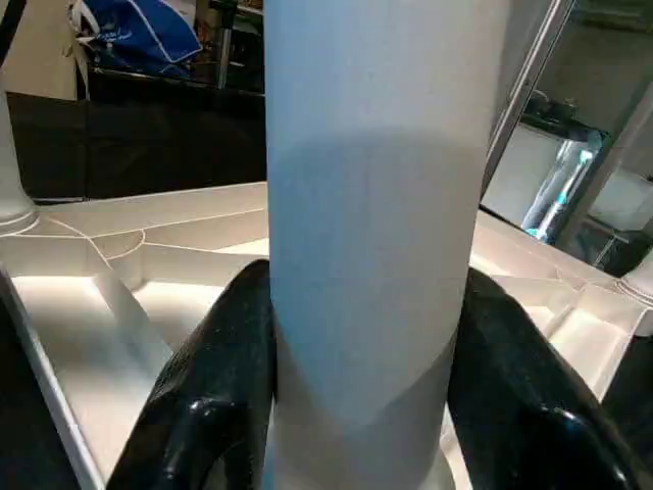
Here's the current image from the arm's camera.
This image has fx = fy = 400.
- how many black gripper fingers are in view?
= two
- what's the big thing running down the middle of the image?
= a white cylindrical post
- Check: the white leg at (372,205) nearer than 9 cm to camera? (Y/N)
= Y
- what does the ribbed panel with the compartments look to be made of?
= plastic
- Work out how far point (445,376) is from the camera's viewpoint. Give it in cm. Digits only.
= 8.5
